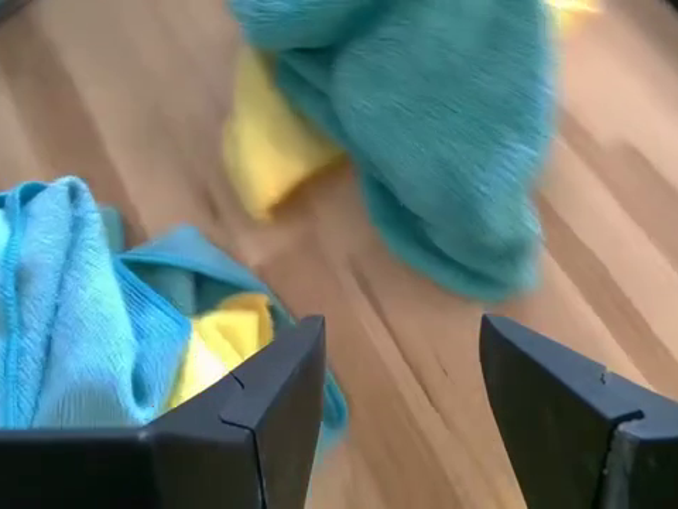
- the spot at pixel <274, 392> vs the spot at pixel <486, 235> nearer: the spot at pixel <274, 392>
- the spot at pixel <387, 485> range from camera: 20.9 centimetres
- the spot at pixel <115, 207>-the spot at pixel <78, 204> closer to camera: the spot at pixel <78, 204>
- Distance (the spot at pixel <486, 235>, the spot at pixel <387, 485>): 12.3 centimetres
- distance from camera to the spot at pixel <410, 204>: 20.9 centimetres
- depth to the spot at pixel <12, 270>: 19.8 centimetres
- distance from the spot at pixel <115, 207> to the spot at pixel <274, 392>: 24.4 centimetres
